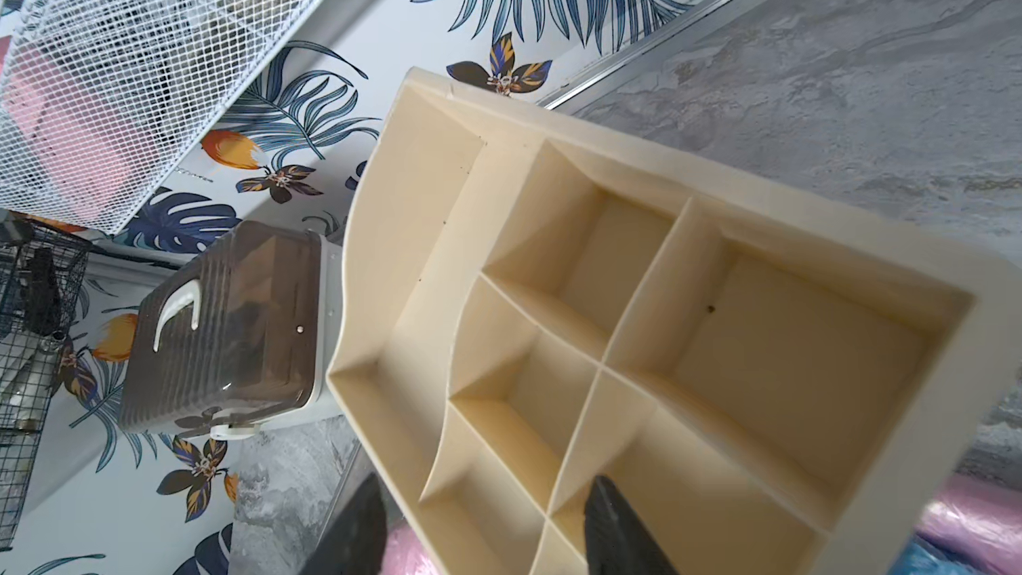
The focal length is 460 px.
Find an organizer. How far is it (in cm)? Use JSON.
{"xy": [793, 354], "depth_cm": 13.2}
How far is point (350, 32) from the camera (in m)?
0.46
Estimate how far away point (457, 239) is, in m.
0.24
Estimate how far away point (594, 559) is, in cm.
8.9
